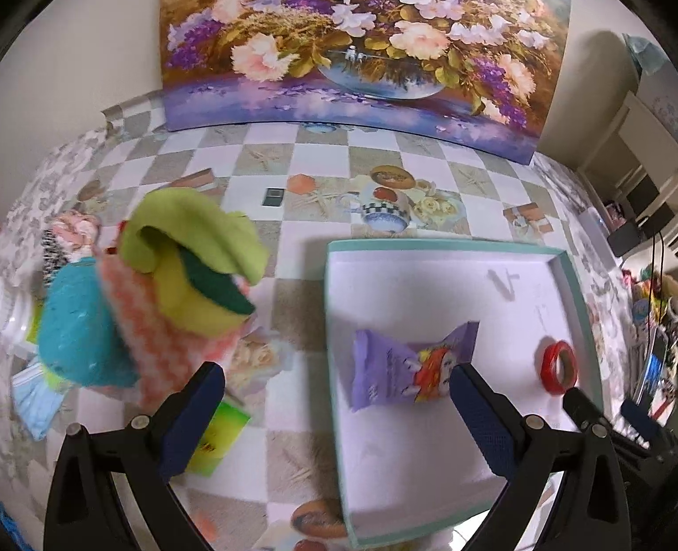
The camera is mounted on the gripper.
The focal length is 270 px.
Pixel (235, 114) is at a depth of 0.310 m.
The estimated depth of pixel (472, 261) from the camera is 0.250 m.
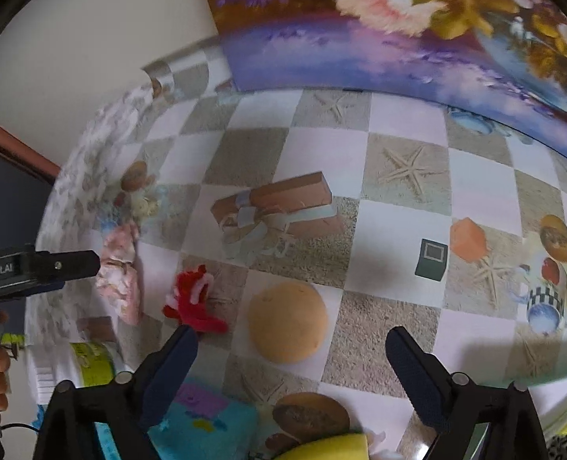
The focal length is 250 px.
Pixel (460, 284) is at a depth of 0.123 m.
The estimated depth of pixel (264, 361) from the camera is 0.144 m.
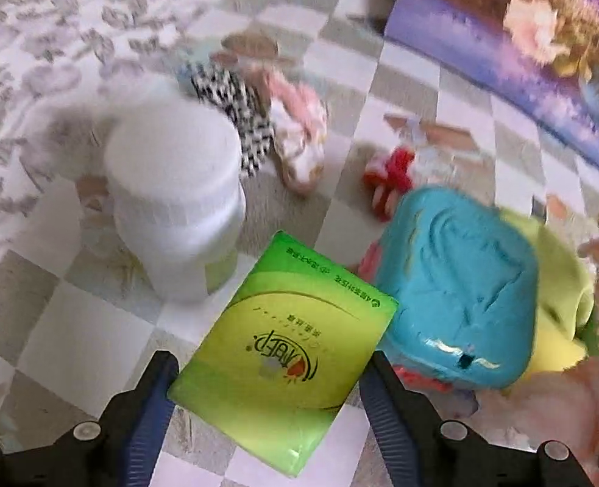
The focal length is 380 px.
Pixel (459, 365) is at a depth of 0.128 m.
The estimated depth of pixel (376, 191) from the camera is 0.246 m.
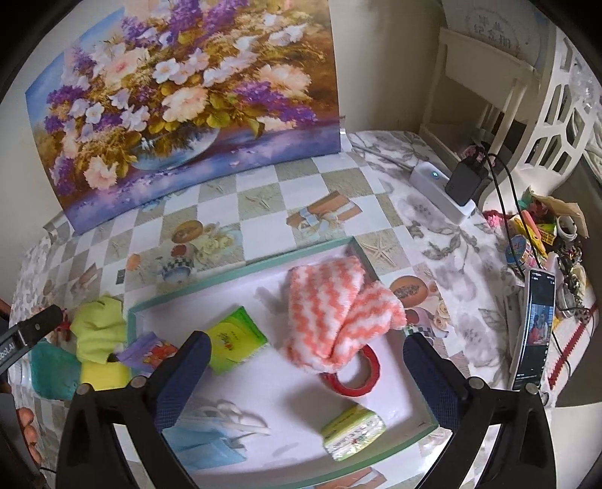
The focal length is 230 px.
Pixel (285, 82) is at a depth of 0.270 m.
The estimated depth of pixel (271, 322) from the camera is 0.240 m.
